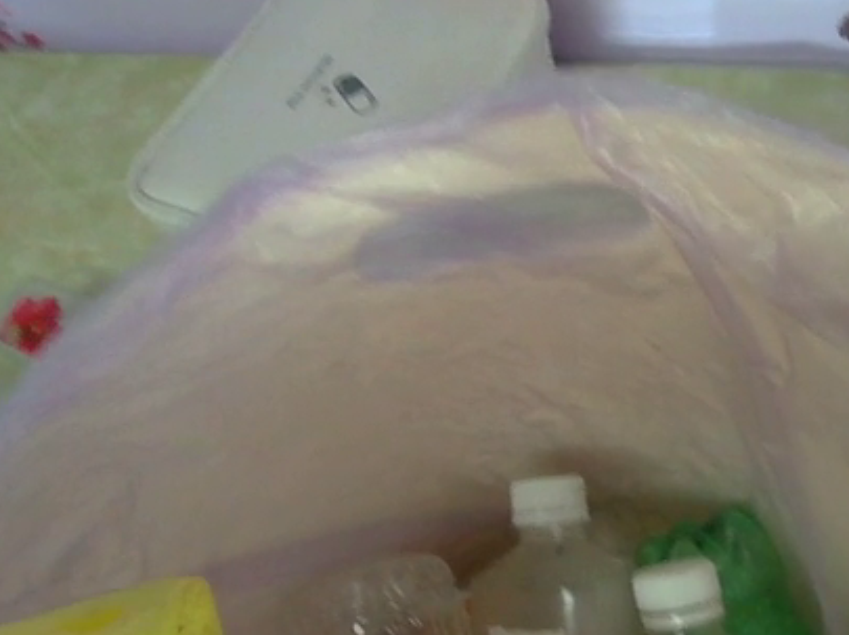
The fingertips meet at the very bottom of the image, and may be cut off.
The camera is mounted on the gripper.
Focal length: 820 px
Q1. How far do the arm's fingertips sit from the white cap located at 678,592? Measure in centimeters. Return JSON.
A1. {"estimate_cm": 22.7}

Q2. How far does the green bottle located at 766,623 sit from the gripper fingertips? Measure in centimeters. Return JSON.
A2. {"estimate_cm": 27.9}

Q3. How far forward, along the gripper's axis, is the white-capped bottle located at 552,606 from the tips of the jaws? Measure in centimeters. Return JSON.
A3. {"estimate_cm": 15.8}

